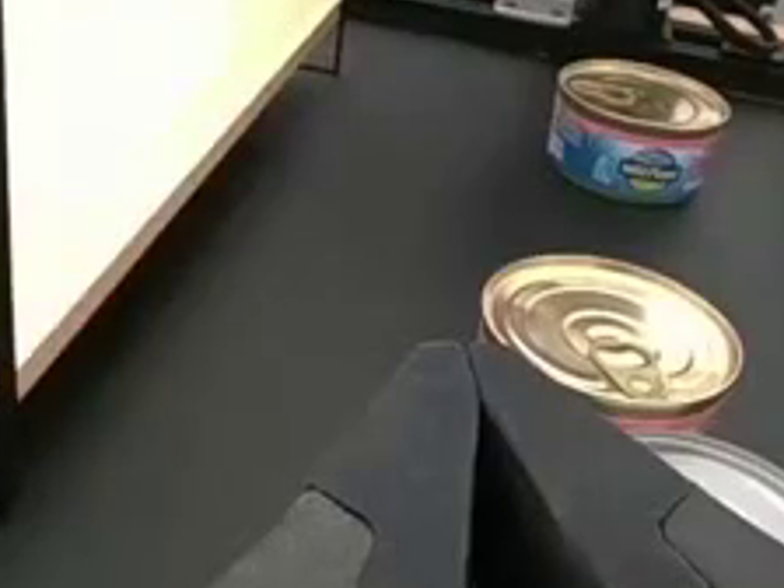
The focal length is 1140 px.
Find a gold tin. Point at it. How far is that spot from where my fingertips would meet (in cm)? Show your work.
Where the fingertips would meet: at (453, 412), depth ≈ 11.0 cm
Gold tin: at (610, 334), depth ≈ 37.6 cm
Ahead = object depth − fingertip depth = 37.6 − 11.0 = 26.6 cm
Right of the fingertips ≈ 7.7 cm
Down from the fingertips ≈ 2.1 cm
Straight-line distance = √(ahead² + right² + down²) = √(26.6² + 7.7² + 2.1²) = 27.8 cm
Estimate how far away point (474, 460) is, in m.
0.08
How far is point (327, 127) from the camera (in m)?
0.60
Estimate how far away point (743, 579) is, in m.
0.06
